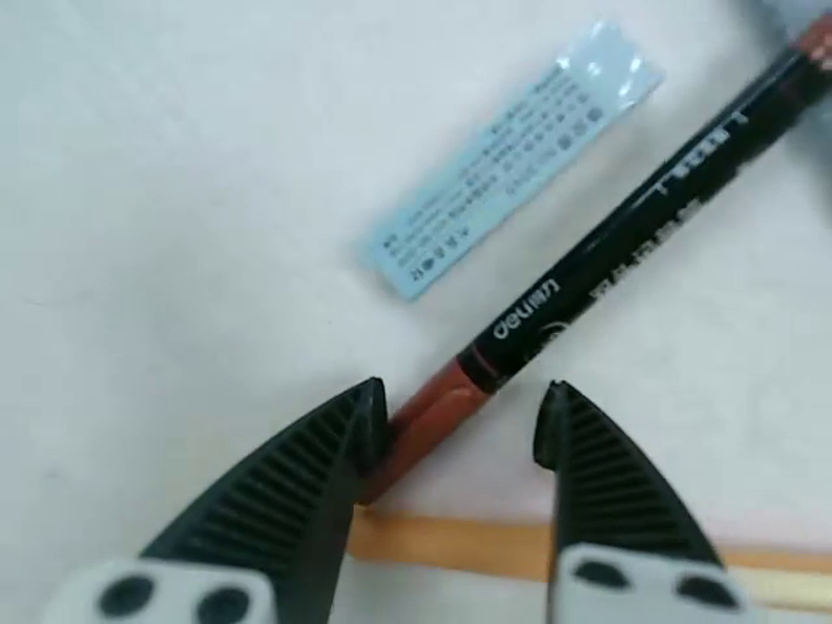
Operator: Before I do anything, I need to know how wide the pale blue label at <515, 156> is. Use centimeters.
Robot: It measures about 1.7 centimeters.
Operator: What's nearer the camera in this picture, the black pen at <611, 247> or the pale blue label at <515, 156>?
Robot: the black pen
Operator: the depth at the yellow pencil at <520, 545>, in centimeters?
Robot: The camera is 13.8 centimeters from the yellow pencil at <520, 545>.
